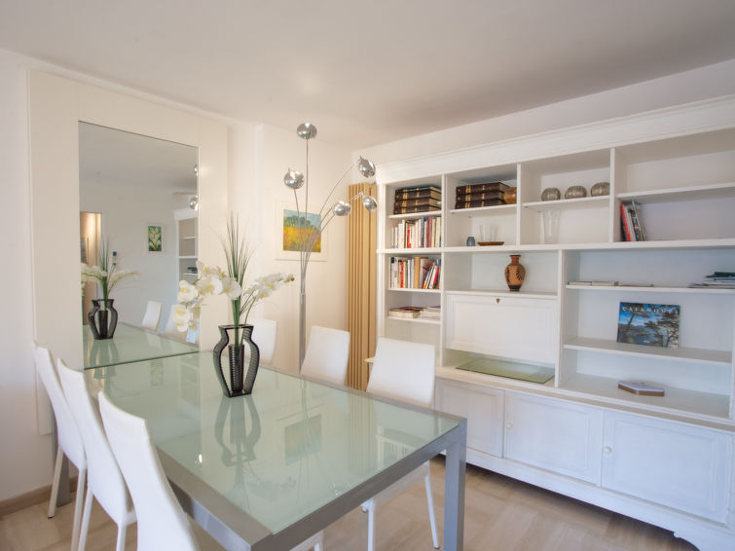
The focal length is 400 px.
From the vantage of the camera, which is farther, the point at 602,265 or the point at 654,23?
the point at 602,265

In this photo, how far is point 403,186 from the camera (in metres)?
3.40

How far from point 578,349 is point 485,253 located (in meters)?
0.94

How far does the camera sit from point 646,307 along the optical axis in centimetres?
244

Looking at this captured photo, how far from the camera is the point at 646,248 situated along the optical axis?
2.17m

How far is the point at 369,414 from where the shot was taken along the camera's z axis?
65.3 inches

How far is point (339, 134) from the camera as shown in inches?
135

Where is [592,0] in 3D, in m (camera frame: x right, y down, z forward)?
(0.95, -1.17, 1.71)

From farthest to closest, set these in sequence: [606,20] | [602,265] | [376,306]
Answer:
[376,306], [602,265], [606,20]

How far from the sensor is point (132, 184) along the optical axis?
8.89 ft

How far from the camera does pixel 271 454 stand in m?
1.31

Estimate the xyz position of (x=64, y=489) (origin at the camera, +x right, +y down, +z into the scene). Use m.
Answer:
(-1.72, 1.22, 2.29)

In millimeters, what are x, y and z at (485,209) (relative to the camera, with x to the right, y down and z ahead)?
(819, -457, 2797)

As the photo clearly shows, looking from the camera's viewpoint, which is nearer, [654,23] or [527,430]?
[654,23]

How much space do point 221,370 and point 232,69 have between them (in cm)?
172

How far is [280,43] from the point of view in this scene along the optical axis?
2078 millimetres

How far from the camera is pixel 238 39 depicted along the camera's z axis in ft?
6.69

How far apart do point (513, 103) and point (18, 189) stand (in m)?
3.09

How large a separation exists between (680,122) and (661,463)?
1740 millimetres

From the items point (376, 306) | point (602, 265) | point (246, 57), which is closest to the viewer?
point (246, 57)

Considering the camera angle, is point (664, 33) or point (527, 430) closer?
point (664, 33)

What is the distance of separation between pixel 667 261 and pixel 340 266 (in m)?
2.47

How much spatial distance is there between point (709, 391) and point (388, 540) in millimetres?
1973
